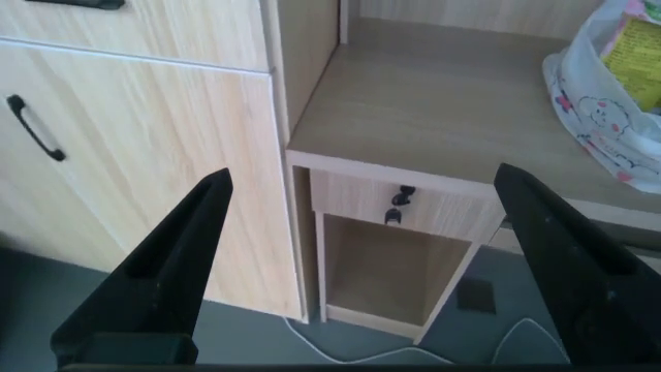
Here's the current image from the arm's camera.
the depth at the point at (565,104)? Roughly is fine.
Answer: about 20 in
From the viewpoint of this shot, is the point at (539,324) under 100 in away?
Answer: yes
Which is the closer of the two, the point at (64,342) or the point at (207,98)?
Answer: the point at (64,342)
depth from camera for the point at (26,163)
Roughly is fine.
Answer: about 25 in
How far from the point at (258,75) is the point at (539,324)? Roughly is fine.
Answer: about 44 in
